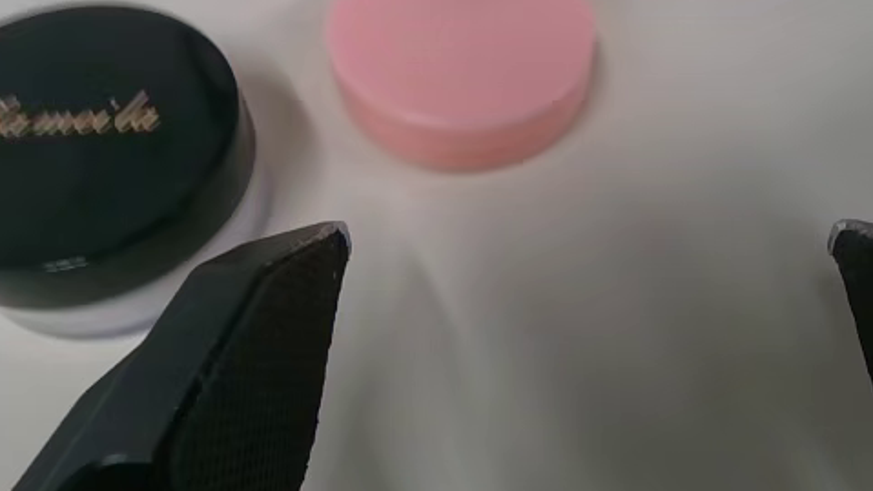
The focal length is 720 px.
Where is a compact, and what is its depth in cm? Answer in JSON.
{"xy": [99, 170], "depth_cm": 11.3}
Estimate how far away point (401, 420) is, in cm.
12.3
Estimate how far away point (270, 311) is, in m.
0.073
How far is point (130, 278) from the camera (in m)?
0.112
